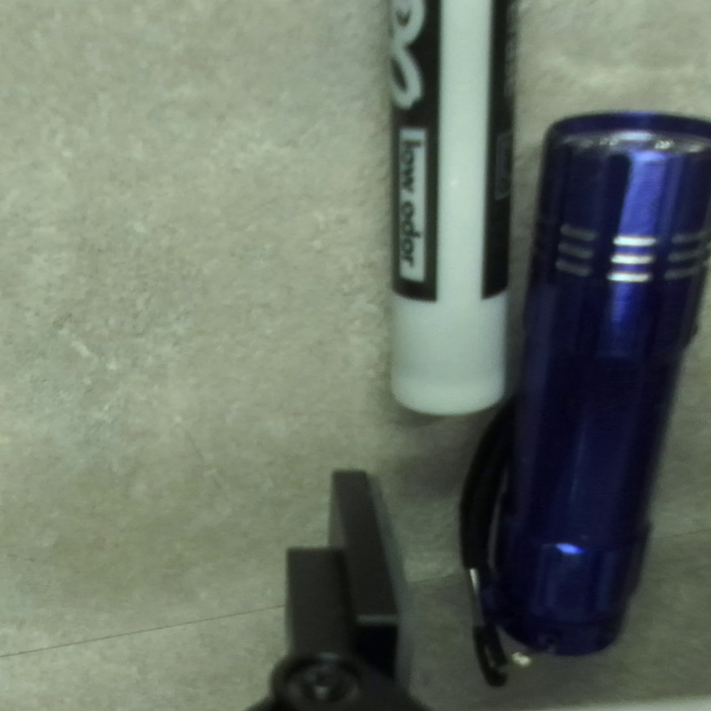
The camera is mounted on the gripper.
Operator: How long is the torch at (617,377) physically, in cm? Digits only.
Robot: 8.9
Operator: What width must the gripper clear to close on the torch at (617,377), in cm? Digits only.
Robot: 2.3
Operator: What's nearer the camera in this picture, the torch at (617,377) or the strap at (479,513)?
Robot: torch
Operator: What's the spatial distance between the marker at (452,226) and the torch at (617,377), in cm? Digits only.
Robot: 3.3
